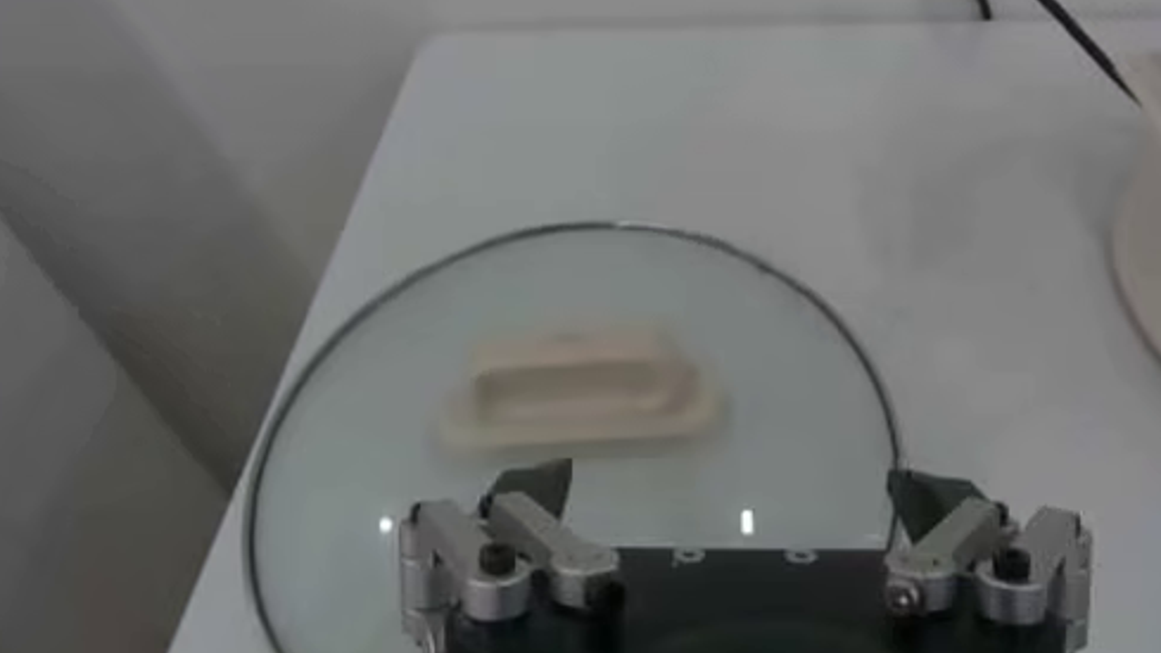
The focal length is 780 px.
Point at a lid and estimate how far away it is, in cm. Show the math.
Position in the image: (720, 371)
Opposite edges: (246, 562), (849, 330)
Size in pixels = sqrt((849 - 246)^2 + (562 - 330)^2) = 646 px
Real size ≈ 27.5 cm
Depth = focal length * real size / size in pixels = 780 * 27.5 / 646 = 33.2 cm
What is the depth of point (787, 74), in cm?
55.4
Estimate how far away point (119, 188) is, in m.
0.67
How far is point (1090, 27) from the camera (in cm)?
62.7
